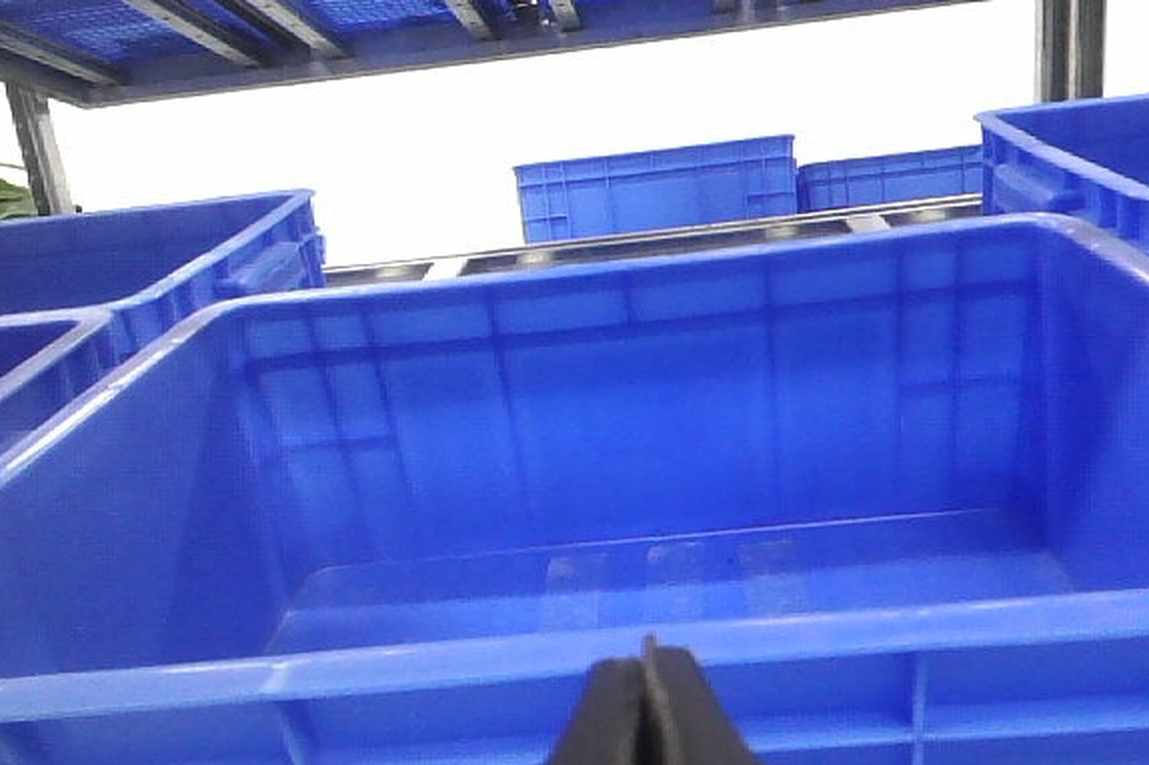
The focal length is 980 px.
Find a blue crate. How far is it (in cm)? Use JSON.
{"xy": [739, 179], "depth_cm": 142.3}
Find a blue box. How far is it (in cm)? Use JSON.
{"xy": [147, 265], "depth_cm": 81.7}
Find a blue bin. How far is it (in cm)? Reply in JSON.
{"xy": [925, 475], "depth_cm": 52.3}
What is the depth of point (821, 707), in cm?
21.3
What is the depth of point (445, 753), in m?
0.217
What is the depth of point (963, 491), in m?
0.526
